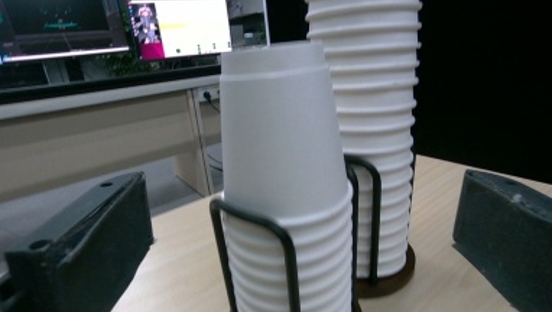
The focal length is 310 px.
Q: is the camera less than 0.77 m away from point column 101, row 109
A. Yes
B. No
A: B.
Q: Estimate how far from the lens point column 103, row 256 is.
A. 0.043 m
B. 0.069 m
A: B.
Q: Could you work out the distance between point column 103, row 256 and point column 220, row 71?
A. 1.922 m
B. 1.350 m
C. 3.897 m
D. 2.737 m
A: B.
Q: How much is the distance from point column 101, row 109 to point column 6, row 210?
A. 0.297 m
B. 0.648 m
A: B.
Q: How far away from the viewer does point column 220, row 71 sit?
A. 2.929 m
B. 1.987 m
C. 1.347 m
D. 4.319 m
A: C.
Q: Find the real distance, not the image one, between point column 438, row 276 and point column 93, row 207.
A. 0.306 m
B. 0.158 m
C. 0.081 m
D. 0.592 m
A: A.
